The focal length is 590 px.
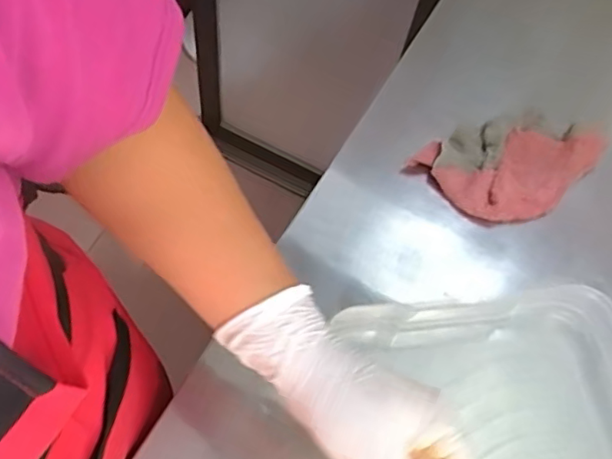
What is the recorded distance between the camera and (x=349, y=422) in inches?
11.39

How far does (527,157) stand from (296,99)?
101.8cm

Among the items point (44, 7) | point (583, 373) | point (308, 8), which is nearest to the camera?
point (44, 7)

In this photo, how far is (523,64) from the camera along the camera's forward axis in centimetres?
80.2

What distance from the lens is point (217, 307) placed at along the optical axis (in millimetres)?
321

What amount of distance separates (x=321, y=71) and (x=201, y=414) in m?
1.03

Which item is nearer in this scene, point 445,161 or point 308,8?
point 445,161

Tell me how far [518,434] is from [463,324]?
3.44 inches

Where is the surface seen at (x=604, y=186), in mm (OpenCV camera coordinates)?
(394, -56, 840)

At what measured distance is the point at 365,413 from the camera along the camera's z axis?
28.9 centimetres

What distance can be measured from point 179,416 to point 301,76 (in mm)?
1077

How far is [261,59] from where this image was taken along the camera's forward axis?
1571mm

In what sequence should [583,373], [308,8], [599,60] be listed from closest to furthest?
[583,373] → [599,60] → [308,8]

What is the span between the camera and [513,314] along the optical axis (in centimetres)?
48.3

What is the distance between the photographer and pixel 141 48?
0.25 meters

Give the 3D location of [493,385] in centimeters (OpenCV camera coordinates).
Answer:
(14.2, 12.0, 46.2)

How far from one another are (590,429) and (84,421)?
1.193 ft

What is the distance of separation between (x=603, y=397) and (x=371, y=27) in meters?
1.08

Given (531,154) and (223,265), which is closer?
(223,265)

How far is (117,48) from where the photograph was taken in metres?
0.23

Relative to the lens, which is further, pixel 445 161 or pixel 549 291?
pixel 445 161

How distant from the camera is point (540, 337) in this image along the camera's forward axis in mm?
482

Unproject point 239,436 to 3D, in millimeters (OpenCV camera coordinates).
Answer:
(-65, 201, 555)
